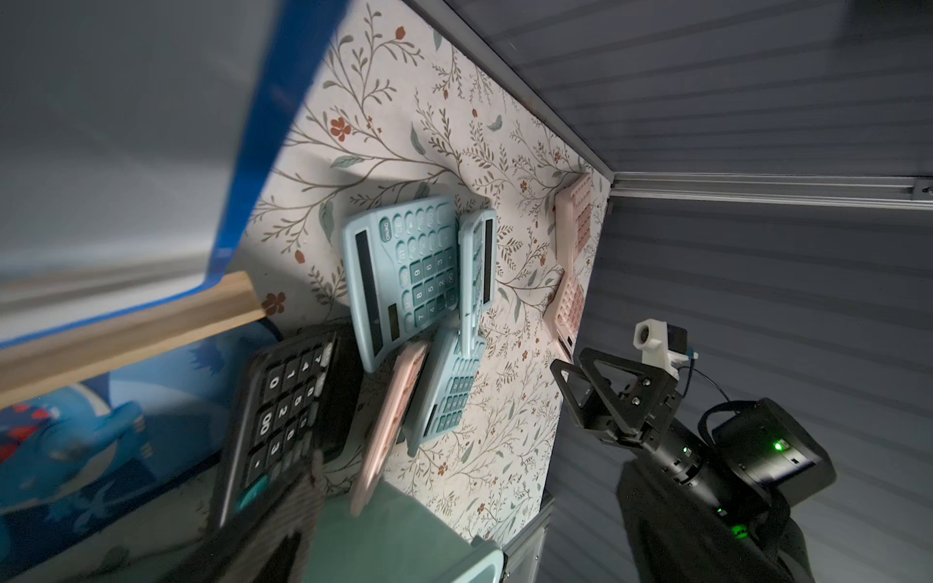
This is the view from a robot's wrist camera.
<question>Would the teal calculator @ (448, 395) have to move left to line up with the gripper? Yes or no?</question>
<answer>no</answer>
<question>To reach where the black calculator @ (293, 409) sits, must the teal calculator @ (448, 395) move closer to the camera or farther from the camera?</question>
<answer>closer</answer>
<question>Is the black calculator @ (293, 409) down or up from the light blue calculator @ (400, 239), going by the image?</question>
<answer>down</answer>
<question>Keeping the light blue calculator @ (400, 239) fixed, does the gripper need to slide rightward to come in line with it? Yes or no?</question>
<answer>no</answer>
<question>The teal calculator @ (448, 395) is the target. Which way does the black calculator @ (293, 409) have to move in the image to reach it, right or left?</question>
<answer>right</answer>
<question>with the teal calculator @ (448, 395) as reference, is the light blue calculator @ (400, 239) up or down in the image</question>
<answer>up</answer>
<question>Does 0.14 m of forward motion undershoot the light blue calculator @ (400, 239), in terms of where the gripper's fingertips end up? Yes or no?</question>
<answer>yes</answer>
